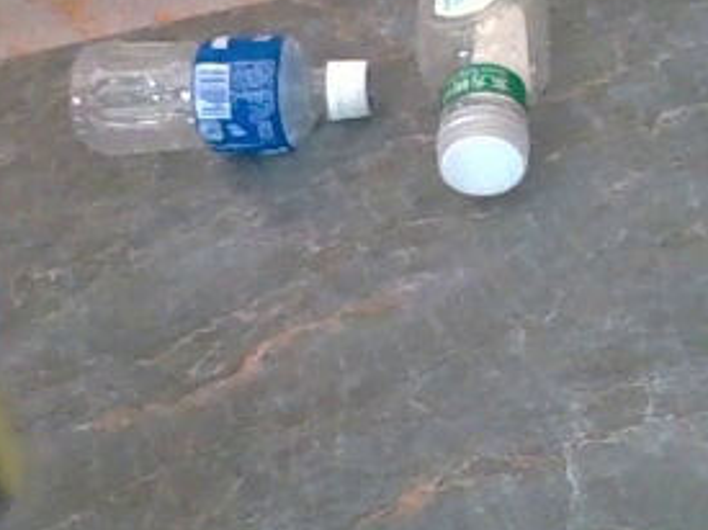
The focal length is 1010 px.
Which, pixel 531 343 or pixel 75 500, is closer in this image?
pixel 531 343

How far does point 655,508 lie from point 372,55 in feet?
1.032

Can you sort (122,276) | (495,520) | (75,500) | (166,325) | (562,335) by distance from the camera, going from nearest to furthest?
(495,520) < (562,335) < (75,500) < (166,325) < (122,276)

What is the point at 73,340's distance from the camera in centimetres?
52.7

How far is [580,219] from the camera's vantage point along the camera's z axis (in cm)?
44.8

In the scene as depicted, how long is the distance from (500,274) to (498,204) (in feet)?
0.134

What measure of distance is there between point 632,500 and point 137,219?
323mm

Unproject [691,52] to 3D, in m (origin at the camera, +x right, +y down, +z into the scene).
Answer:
(0.158, -0.100, 0.484)

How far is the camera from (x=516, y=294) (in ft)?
1.435

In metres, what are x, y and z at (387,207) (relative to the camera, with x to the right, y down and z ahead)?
(0.016, -0.029, 0.499)

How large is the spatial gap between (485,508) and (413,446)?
0.042 metres

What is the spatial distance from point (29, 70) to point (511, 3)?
403mm

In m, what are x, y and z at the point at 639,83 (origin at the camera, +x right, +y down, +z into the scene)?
(0.134, -0.086, 0.484)

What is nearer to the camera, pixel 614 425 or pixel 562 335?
pixel 614 425

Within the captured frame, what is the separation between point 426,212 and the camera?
1.596 ft

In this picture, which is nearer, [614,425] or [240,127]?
[614,425]

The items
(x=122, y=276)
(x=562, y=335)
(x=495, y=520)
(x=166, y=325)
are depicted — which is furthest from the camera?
(x=122, y=276)

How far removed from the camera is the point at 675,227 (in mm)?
426

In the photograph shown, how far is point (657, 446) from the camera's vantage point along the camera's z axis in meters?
0.372

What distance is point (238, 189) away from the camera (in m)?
0.551

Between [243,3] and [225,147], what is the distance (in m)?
0.170

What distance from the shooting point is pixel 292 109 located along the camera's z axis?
52.5 cm

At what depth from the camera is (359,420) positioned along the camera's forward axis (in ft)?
1.405
